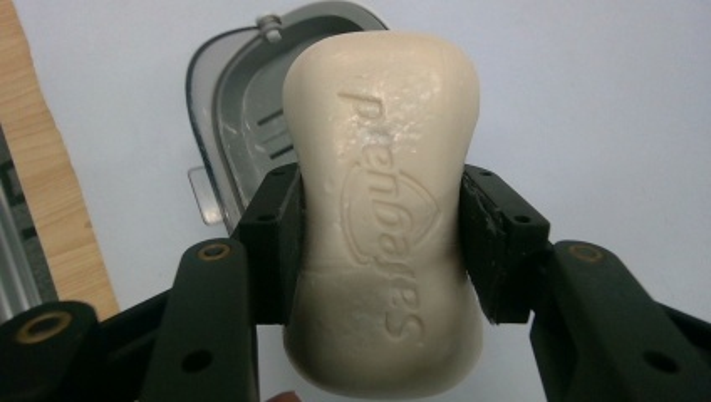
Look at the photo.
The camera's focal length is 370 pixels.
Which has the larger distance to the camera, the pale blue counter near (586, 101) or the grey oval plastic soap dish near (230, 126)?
The pale blue counter sits farther back.
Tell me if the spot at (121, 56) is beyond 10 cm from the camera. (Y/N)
Y.
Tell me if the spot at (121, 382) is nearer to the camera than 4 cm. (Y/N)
N.
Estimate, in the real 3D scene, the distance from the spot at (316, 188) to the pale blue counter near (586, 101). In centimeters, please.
Estimated: 16.6 cm.
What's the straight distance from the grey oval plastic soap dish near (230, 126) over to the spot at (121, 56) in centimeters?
9.4 cm
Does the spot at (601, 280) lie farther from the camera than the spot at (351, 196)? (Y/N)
N.
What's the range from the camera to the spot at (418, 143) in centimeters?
It's about 8.4 cm away.
